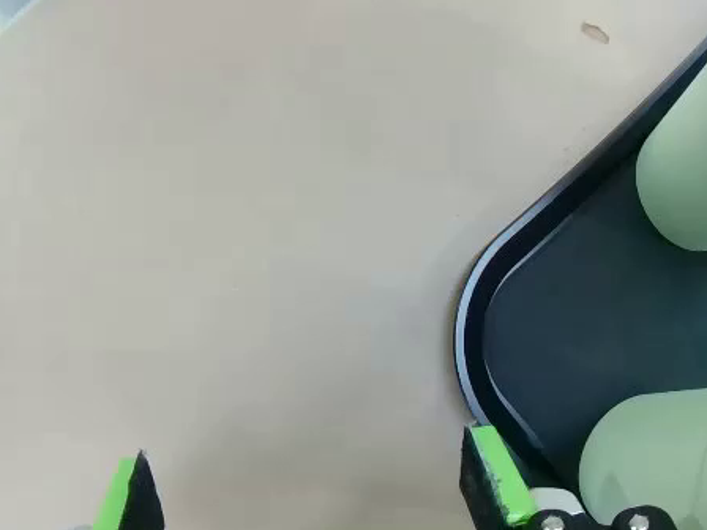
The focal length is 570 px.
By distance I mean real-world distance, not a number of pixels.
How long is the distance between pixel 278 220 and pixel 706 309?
8.19 inches

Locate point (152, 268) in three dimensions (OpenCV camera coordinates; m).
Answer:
(-0.093, 0.002, 0.255)

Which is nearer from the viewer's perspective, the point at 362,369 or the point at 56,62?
the point at 362,369

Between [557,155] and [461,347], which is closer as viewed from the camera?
[461,347]

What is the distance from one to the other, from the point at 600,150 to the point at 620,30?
80mm

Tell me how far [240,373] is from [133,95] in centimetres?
15.2

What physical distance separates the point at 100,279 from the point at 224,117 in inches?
3.91

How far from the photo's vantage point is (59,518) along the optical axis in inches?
9.28

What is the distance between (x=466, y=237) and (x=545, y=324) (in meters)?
0.05

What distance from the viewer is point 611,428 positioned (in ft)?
0.70

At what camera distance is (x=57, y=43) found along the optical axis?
11.04 inches

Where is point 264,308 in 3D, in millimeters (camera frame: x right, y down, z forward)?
(-39, 19, 249)

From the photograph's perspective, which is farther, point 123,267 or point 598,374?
point 123,267

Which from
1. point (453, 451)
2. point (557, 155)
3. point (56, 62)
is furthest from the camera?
point (56, 62)

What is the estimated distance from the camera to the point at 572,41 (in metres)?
0.27

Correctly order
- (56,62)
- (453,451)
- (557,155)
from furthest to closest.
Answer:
(56,62) > (557,155) > (453,451)

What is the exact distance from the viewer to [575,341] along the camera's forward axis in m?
0.24

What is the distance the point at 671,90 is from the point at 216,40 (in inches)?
9.27

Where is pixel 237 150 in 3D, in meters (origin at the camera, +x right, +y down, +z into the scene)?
(-0.055, -0.054, 0.263)

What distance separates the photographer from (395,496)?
0.763 feet

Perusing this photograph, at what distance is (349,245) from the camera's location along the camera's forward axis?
25.2 centimetres

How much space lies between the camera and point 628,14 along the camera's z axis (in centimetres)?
26.7

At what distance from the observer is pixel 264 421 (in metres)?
0.24
